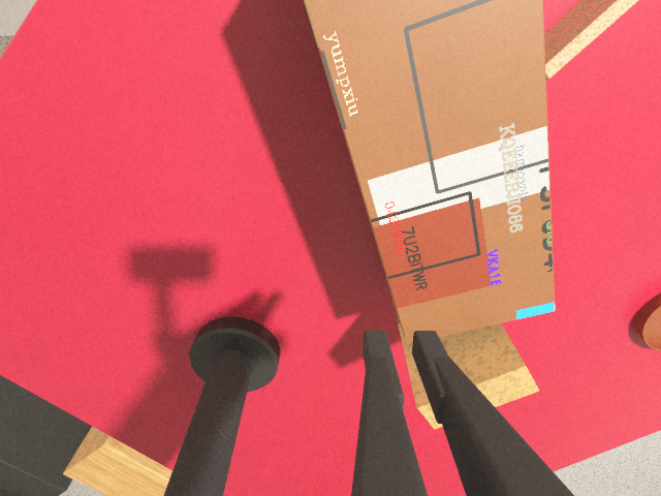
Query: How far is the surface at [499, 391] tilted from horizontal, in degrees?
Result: 0 degrees
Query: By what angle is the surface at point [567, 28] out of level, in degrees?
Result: 90 degrees
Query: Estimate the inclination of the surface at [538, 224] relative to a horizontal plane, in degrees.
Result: 0 degrees
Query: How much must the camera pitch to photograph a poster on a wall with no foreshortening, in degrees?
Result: 61 degrees
